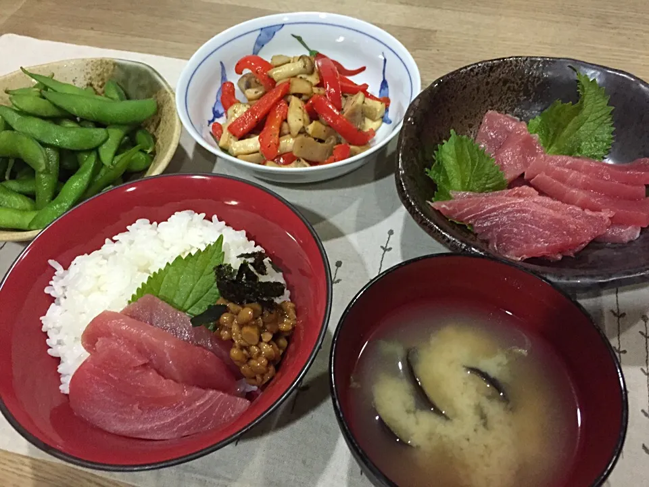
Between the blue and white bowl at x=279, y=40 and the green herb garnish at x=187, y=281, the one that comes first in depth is the green herb garnish.
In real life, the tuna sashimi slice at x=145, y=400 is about 2.9 inches long.
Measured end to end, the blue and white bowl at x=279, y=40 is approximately 6.3 inches.
